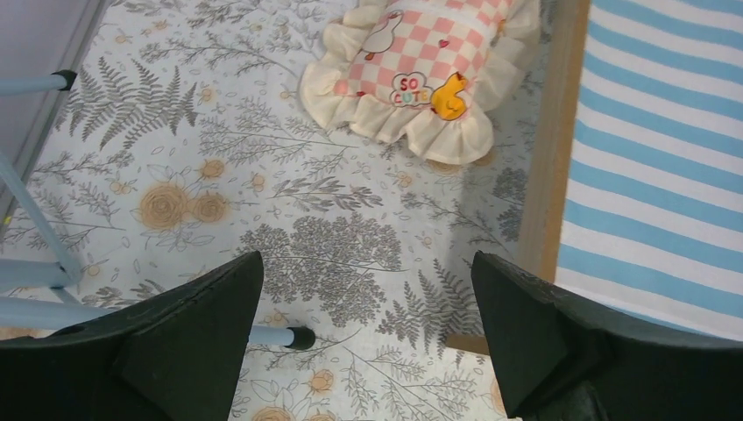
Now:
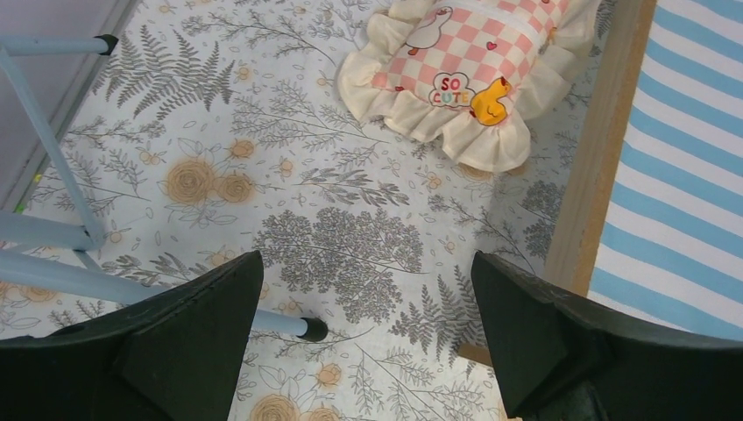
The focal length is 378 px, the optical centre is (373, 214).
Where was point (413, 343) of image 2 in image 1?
[401, 340]
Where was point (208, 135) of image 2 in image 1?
[177, 159]
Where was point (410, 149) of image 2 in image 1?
[378, 151]
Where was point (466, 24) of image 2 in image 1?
[418, 25]
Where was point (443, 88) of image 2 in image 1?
[402, 88]
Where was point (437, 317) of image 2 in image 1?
[422, 312]
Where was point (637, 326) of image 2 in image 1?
on the gripper
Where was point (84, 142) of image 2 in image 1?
[52, 179]
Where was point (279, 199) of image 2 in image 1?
[255, 214]
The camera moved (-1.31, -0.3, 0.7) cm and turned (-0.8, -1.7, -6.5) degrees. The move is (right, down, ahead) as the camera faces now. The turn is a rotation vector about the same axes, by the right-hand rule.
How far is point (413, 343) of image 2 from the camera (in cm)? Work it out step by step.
Match in image 1: (401, 340)
Lens distortion: small
Corrected for the turn = (401, 340) rotated by (0.8, 1.7, 6.5) degrees = (398, 337)
Shift in x = 398 - 413 = -15 px
Pixels from centre = 398 - 373 = 25 px
Depth = (focal length * move right - pixels from centre * move ahead) / shift = (378 * (-1.31) - 25 * 0.7) / (-15) = (-495.18 - 17.5) / (-15) = -512.68 / (-15) = 34.2 cm
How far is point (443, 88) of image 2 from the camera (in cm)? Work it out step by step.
Match in image 1: (402, 88)
Lens distortion: small
Corrected for the turn = (402, 88) rotated by (0.8, 1.7, 6.5) degrees = (428, 86)
Shift in x = 428 - 443 = -15 px
Pixels from centre = 428 - 373 = 55 px
Depth = (focal length * move right - pixels from centre * move ahead) / shift = (378 * (-1.31) - 55 * 0.7) / (-15) = (-495.18 - 38.5) / (-15) = -533.68 / (-15) = 35.6 cm
